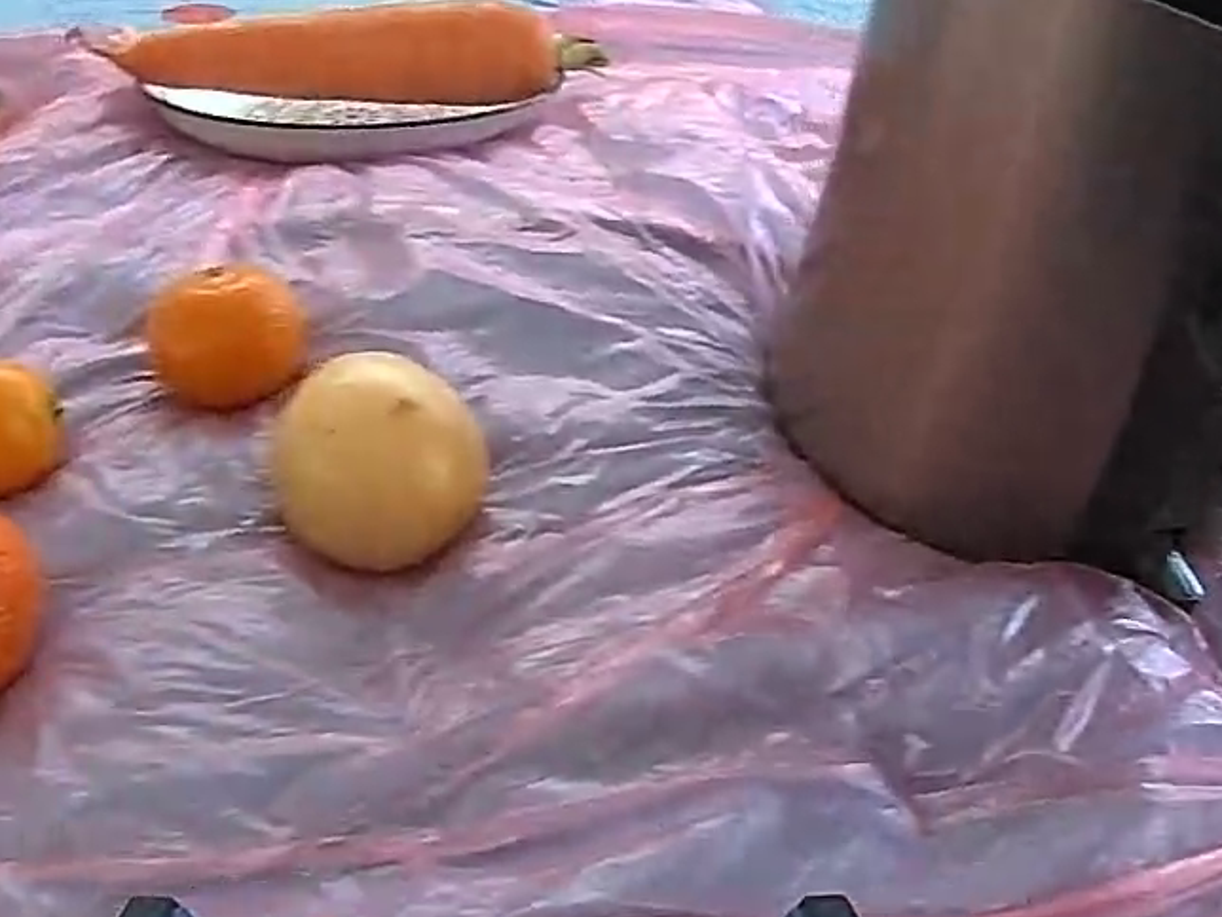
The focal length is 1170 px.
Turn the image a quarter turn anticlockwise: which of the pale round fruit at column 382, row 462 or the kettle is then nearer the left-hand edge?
the kettle
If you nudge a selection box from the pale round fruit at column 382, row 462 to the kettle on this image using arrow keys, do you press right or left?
right
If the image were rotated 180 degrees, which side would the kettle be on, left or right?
left
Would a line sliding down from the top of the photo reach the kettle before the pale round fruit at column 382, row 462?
yes
